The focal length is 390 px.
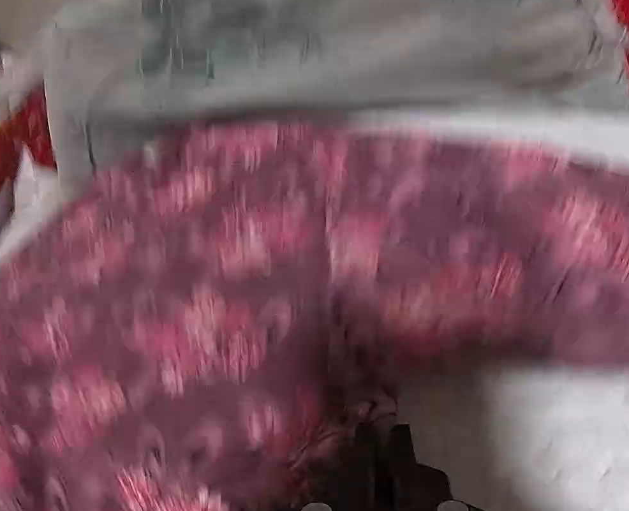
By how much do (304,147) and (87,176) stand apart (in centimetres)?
32.9

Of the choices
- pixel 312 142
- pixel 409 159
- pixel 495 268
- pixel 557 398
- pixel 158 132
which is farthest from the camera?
pixel 158 132

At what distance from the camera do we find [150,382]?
0.541 feet

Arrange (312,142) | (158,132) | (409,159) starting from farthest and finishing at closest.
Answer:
(158,132) > (312,142) > (409,159)

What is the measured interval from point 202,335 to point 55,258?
23.4cm

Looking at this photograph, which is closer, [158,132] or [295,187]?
[295,187]

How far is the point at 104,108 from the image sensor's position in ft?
1.18

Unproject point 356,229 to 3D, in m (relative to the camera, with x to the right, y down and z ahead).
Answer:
(0.020, -0.013, 0.190)

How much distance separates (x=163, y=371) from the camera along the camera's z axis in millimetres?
167

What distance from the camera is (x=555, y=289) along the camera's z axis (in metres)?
0.13

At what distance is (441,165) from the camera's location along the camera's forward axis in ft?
0.68

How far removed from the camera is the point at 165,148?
0.998ft

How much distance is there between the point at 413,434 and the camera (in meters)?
0.12

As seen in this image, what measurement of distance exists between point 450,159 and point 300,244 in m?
0.10

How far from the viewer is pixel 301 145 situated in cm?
26.0

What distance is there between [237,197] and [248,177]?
19 mm

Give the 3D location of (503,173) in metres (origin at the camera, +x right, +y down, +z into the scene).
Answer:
(0.095, -0.046, 0.185)

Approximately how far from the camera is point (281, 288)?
0.18 metres

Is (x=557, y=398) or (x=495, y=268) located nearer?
(x=557, y=398)

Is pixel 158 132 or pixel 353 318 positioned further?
pixel 158 132

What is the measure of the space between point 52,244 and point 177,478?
323mm

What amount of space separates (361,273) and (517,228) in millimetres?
72

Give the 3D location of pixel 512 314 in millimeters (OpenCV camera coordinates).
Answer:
(71, 20, 128)
